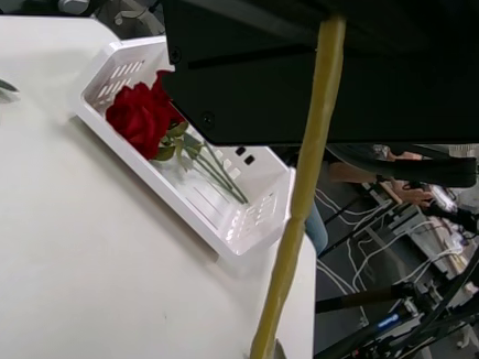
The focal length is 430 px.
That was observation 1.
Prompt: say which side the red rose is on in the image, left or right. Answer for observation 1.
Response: left

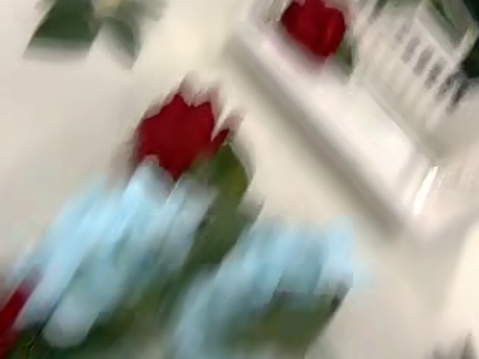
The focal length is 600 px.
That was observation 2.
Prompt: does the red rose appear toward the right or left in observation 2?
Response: right

